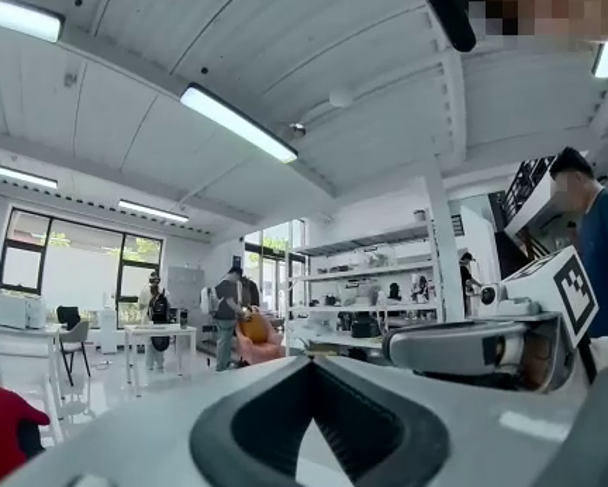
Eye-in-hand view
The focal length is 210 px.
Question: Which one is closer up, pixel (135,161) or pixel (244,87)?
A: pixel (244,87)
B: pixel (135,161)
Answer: A

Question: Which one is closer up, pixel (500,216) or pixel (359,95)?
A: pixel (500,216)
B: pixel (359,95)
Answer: B

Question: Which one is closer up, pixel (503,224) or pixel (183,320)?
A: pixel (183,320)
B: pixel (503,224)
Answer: A

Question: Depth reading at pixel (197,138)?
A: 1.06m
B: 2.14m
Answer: B

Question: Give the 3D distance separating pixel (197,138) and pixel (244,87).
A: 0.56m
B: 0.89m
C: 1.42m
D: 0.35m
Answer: B

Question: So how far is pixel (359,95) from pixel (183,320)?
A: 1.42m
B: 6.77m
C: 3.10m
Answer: C

